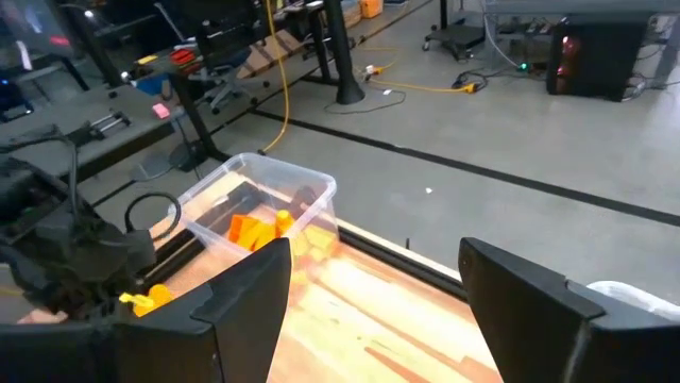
Input: What is the depth value of point [113, 98]? [m] Digits only.
Output: 1.14
Input: I'd like the distance from the camera to point [500, 42]. [m] Digits only.
Output: 3.29
Input: What's the distance to point [264, 22] from the camera position? [m] Digits only.
Output: 2.40
Input: What's the depth to point [350, 156]? [m] Digits only.
Output: 2.51
Input: Compute the depth of point [545, 295] in camera coordinates. [m] Digits only.
Output: 0.07
Input: For this image, determine the depth of point [623, 133]. [m] Digits only.
Output: 2.16
